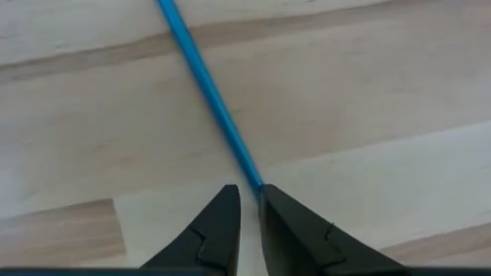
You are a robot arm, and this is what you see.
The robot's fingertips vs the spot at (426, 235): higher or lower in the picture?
higher

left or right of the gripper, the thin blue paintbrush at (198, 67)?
left

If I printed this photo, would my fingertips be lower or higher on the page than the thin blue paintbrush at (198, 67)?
lower

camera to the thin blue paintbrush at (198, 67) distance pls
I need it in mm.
107

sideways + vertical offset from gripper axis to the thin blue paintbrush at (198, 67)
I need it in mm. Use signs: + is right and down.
(-17, -41)

